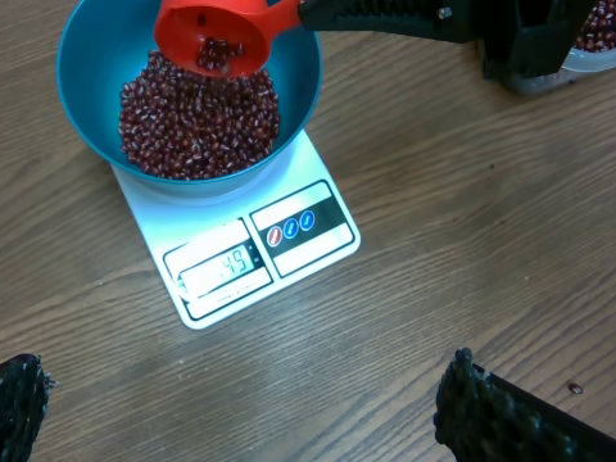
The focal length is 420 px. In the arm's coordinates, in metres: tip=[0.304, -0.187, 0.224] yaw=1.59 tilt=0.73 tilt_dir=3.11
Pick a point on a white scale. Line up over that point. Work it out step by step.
White scale: pixel (238, 243)
Where the gripper would land: (233, 357)
Offset right in the picture ~ 0.002 m
Offset up in the picture ~ 0.084 m
Picture right, in the arm's axes = (cos(yaw), sin(yaw)) = (cos(1.59), sin(1.59)) = (-0.019, 1.000)
Picture up, in the arm's axes = (-sin(yaw), cos(yaw)) = (-1.000, -0.019)
Move = offset right * picture right + offset up * picture up = 0.002 * (-0.019, 1.000) + 0.084 * (-1.000, -0.019) = (-0.084, 0.000) m
Target = tip + move = (0.304, -0.187) + (-0.084, 0.000) = (0.220, -0.187) m
Length of the move = sqrt((-0.084)**2 + 0.000**2) = 0.084 m
Lined up to begin with (within 0.02 m)? 0.084 >= 0.02, so no
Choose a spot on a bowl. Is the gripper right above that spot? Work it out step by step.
Bowl: pixel (107, 44)
Where the gripper would land: (233, 357)
Offset right in the picture ~ -0.096 m
Offset up in the picture ~ 0.214 m
Picture right, in the arm's axes = (cos(yaw), sin(yaw)) = (cos(1.59), sin(1.59)) = (-0.019, 1.000)
Picture up, in the arm's axes = (-sin(yaw), cos(yaw)) = (-1.000, -0.019)
Move = offset right * picture right + offset up * picture up = -0.096 * (-0.019, 1.000) + 0.214 * (-1.000, -0.019) = (-0.212, -0.100) m
Target = tip + move = (0.304, -0.187) + (-0.212, -0.100) = (0.092, -0.287) m
Length of the move = sqrt((-0.212)**2 + (-0.100)**2) = 0.234 m
Lined up (within 0.02 m)? 0.234 >= 0.02, so no
